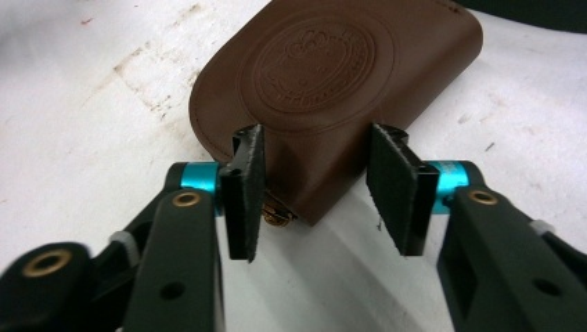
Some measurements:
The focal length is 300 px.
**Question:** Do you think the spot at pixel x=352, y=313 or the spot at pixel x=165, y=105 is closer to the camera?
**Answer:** The spot at pixel x=352, y=313 sits closer.

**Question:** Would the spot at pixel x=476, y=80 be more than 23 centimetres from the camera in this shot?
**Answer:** Nope

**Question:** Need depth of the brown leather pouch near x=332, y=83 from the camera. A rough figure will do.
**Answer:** It's about 10 centimetres away.

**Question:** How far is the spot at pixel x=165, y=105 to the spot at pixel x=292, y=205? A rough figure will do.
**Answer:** Straight line: 12 centimetres.

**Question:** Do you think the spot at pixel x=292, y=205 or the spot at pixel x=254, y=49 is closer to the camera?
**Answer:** The spot at pixel x=292, y=205, it seems.

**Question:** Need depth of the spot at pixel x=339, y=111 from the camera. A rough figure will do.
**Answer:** Its depth is about 10 centimetres.

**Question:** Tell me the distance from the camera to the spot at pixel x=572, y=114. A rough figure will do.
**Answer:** I'd estimate 11 centimetres.

